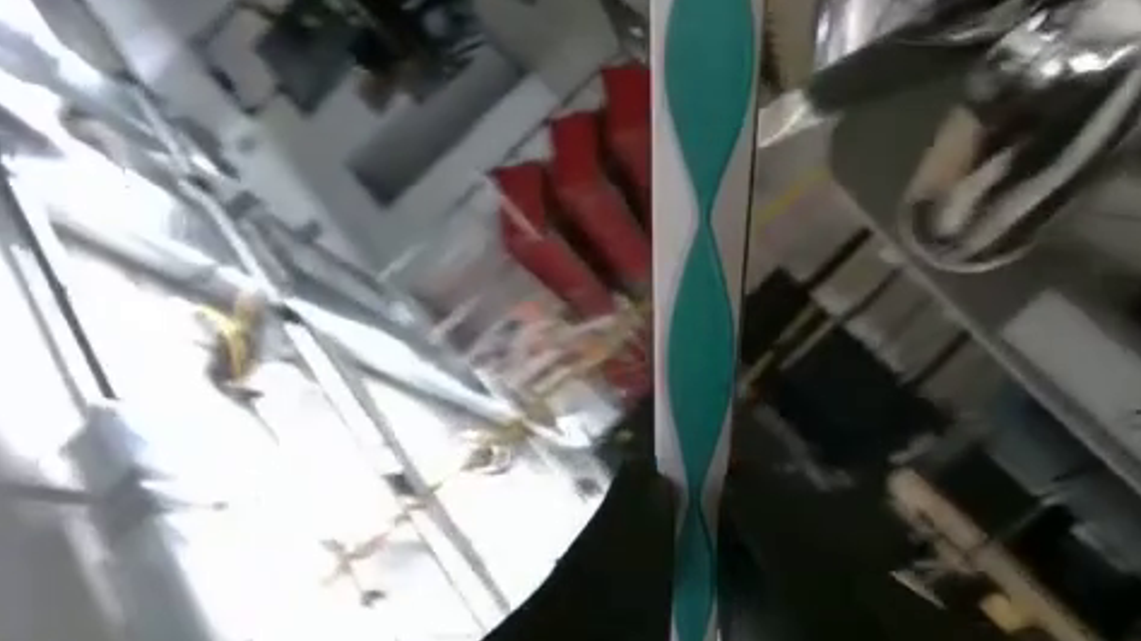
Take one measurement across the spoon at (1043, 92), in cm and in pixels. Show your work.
Real size ≈ 2.6 cm
Opposite edges: (990, 53), (1116, 146)
Size in pixels = √((1116 - 990)² + (146 - 53)²) = 157 px
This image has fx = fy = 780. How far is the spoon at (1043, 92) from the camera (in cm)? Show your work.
Depth = focal length × real size / size in pixels = 780 × 2.6 / 157 = 12.9 cm
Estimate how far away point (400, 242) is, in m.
3.797
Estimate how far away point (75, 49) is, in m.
3.823
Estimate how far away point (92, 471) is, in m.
2.938
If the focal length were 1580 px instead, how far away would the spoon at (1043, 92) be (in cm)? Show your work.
Depth = focal length × real size / size in pixels = 1580 × 2.6 / 157 = 26.2 cm
